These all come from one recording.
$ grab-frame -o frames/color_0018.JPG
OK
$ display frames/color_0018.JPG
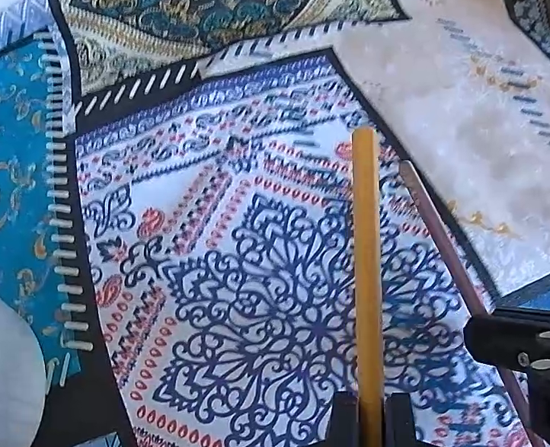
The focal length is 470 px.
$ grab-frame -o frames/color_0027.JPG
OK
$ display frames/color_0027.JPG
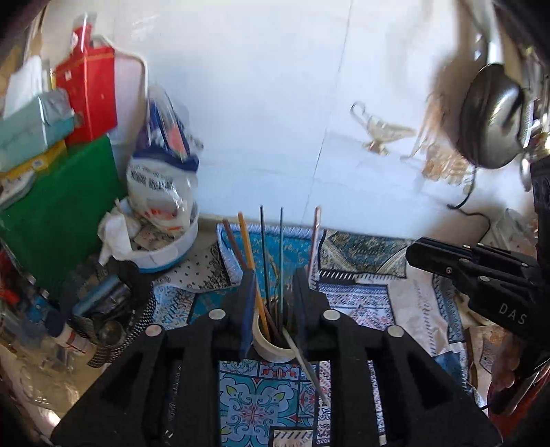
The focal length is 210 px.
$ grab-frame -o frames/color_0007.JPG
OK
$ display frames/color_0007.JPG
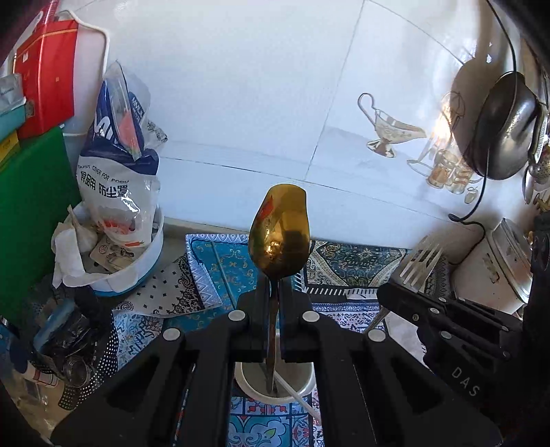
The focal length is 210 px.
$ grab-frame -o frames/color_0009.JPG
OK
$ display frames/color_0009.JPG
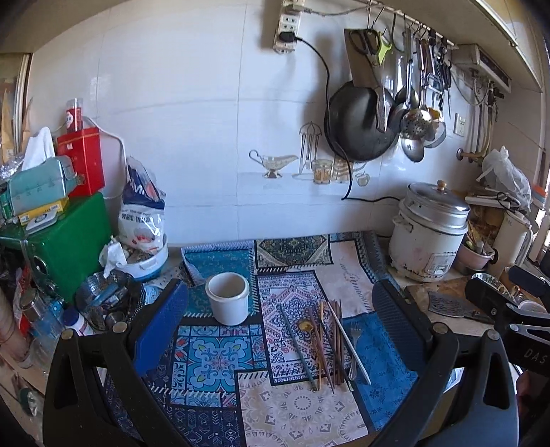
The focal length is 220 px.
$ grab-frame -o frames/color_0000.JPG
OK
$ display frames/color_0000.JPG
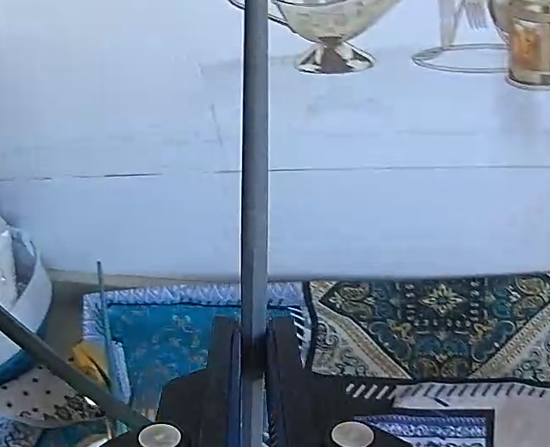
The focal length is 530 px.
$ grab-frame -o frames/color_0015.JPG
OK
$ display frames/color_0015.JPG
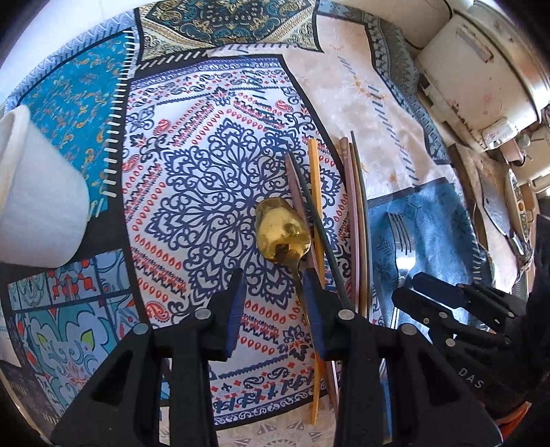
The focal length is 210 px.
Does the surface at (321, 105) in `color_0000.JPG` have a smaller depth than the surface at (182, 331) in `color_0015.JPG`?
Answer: no
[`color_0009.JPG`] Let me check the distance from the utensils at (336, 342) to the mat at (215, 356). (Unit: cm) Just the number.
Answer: 25.6
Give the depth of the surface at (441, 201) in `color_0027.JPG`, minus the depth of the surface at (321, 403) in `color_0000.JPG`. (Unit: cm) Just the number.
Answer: 28.8
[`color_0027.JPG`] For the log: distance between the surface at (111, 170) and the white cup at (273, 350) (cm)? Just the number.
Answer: 43.5
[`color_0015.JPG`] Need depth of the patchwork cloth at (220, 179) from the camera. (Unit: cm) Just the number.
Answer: 14.4
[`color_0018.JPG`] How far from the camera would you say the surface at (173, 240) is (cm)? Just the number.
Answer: 21.8
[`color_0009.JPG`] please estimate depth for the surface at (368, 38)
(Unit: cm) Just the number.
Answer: 36.9
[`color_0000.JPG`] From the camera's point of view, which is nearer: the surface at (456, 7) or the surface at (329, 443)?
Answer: surface at (329, 443)
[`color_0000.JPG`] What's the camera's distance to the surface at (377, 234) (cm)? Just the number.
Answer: 43.4
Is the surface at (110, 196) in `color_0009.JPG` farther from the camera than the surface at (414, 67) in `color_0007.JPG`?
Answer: yes
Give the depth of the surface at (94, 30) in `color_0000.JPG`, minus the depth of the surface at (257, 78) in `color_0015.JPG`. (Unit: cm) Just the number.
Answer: 19.3
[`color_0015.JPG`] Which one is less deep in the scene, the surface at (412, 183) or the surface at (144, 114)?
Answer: surface at (144, 114)
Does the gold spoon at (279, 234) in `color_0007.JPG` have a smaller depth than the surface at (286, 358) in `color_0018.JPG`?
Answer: yes
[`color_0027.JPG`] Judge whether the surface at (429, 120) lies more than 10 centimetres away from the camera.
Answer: yes
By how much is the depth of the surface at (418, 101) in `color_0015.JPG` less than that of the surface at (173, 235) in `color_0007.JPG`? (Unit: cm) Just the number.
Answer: 12.1
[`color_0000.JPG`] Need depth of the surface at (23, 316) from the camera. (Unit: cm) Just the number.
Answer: 46.4
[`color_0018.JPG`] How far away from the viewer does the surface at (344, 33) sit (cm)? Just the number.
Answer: 29.6
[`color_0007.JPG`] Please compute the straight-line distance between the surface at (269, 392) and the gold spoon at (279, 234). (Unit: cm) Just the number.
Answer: 18.3
